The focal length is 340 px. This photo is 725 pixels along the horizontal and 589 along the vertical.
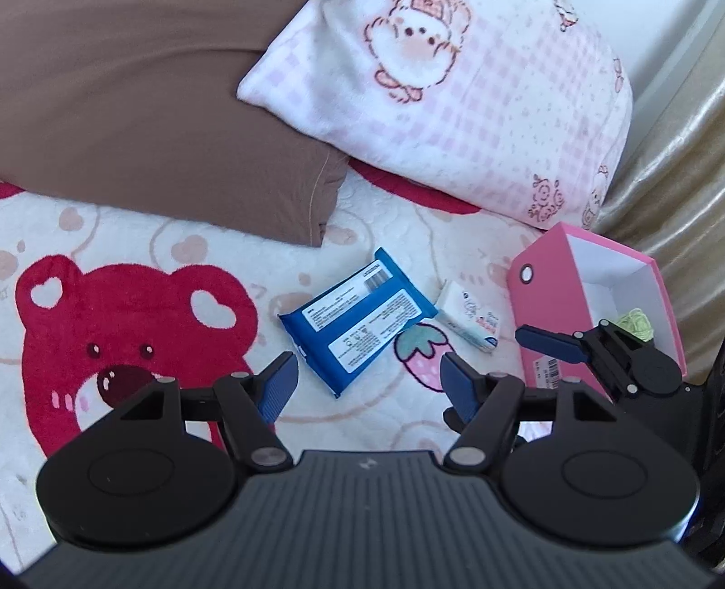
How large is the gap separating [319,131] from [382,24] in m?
0.116

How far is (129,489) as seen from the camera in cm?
4.3

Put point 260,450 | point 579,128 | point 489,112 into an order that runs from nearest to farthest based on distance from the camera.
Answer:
point 260,450 < point 489,112 < point 579,128

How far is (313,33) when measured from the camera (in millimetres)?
244

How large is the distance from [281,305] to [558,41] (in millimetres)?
493

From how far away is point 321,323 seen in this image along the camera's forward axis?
0.944 ft

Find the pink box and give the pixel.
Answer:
[585, 290]

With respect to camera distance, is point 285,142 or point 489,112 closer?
point 285,142

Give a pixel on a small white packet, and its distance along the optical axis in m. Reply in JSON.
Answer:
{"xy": [471, 317], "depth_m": 0.340}

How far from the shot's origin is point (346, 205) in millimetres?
375

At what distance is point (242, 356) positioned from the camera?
0.261m

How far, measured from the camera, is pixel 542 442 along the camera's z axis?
0.196ft

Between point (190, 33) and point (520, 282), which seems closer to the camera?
point (190, 33)

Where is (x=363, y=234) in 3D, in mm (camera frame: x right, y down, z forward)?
(-3, -48, 360)

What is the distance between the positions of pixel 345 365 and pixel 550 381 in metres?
0.223

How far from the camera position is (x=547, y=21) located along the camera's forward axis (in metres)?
0.300

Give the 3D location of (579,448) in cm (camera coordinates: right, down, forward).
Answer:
(4.6, 3.6, 5.5)

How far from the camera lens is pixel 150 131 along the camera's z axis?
0.762ft

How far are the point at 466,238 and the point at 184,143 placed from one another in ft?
1.106
